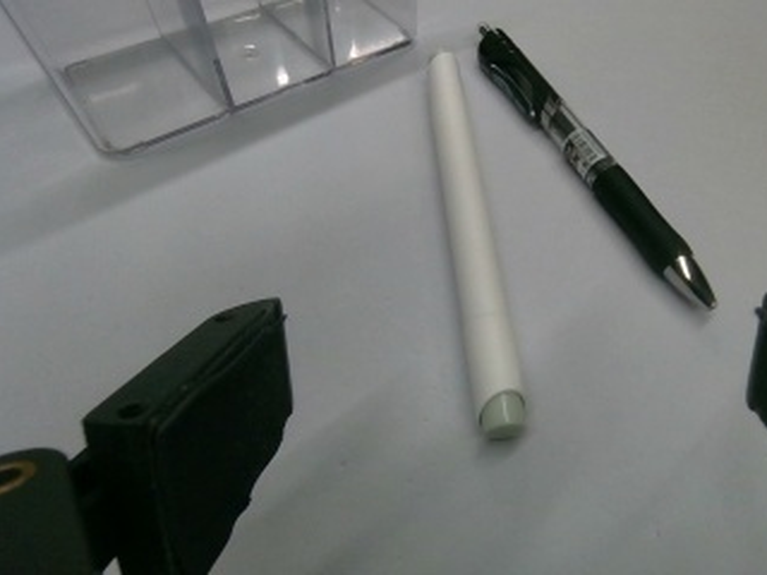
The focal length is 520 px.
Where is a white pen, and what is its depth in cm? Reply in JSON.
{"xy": [473, 252], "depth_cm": 14.7}
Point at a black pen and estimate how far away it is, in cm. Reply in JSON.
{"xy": [598, 168], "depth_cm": 16.9}
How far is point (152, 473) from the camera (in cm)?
5.7
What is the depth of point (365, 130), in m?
0.184
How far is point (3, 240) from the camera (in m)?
0.145
